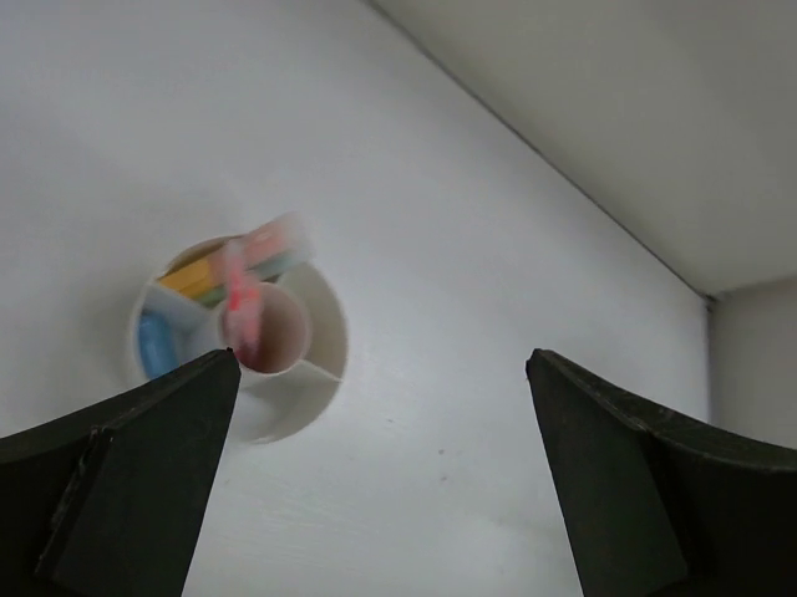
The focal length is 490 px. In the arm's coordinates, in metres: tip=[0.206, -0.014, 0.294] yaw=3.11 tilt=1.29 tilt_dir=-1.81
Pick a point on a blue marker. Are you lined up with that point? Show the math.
Blue marker: pixel (156, 342)
Going straight down, the gripper lands at: (179, 429)
Gap right in the picture ≈ -0.035 m
Gap up in the picture ≈ 0.050 m
Picture right, in the arm's axes = (cos(yaw), sin(yaw)) = (cos(3.11), sin(3.11)) = (-1.000, 0.032)
Picture up, in the arm's axes = (-sin(yaw), cos(yaw)) = (-0.032, -1.000)
Move = gap right × picture right + gap up × picture up = -0.035 × (-1.000, 0.032) + 0.050 × (-0.032, -1.000) = (0.033, -0.051) m
New position = tip + move = (0.206, -0.014) + (0.033, -0.051) = (0.239, -0.065) m
Length of the move = √(0.033² + (-0.051)²) = 0.061 m
Lined up (within 0.02 m)? 0.061 ≥ 0.02, so no
